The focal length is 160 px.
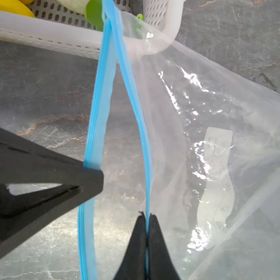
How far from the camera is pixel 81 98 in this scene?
23.9 centimetres

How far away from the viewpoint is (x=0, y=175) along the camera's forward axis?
0.076m

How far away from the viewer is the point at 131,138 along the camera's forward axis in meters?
0.243

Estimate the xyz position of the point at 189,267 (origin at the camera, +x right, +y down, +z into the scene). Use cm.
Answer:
(7.6, 18.0, 24.1)

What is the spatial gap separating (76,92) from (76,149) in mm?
81

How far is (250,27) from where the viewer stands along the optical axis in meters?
0.273

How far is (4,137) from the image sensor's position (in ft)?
0.307

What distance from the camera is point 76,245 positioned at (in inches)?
9.01

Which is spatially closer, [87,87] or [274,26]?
[87,87]

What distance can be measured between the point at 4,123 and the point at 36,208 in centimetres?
18.7

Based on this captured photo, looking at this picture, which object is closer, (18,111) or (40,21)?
(40,21)

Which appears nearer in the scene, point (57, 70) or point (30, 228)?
point (30, 228)

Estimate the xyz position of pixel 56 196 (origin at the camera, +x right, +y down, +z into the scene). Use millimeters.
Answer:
(-56, 36, 110)

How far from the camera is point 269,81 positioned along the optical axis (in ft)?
0.888

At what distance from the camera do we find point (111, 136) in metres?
0.240

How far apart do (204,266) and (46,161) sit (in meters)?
0.274

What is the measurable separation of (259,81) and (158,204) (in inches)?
10.51
